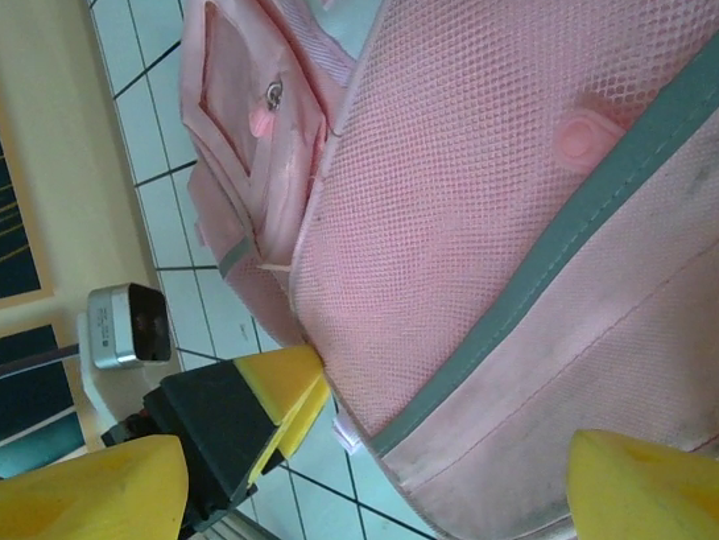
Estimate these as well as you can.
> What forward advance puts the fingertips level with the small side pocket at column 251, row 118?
8.0 inches.
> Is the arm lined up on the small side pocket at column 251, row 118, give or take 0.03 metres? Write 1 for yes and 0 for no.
0
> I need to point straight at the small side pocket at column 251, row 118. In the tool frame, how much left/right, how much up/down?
Left by 2.3 inches; up by 0.9 inches.
